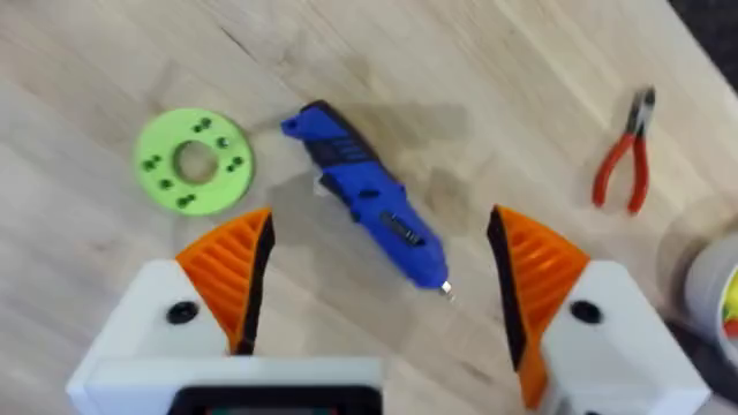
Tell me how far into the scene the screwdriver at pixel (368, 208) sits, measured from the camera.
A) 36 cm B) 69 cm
A) 36 cm
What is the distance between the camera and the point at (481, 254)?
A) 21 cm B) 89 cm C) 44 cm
C) 44 cm
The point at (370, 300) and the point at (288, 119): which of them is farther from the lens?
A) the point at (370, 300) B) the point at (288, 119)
A) the point at (370, 300)
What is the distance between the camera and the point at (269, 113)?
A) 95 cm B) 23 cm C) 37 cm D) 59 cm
C) 37 cm
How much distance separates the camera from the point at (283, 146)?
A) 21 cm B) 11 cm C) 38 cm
C) 38 cm
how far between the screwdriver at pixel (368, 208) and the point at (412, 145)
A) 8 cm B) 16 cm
A) 8 cm
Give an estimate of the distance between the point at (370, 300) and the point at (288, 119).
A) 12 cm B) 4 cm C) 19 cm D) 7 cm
C) 19 cm
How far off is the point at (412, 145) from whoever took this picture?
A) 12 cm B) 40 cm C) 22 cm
B) 40 cm
